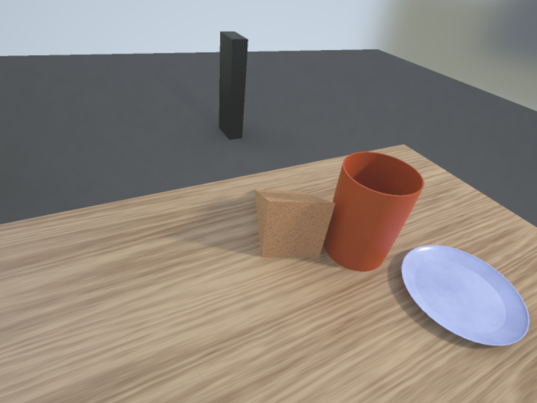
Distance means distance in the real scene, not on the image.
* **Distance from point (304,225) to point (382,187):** 12.0 centimeters
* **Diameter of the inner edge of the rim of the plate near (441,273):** 13.7 centimeters
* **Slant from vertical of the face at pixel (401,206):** 1 deg
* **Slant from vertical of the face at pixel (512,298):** 65 deg
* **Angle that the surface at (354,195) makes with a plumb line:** 1 deg
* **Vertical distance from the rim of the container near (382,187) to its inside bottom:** 11.6 centimeters
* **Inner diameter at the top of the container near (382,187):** 8.5 centimeters
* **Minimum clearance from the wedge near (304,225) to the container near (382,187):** 0.8 centimeters
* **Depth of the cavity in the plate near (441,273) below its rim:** 0.8 centimeters
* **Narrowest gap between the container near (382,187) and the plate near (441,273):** 2.0 centimeters
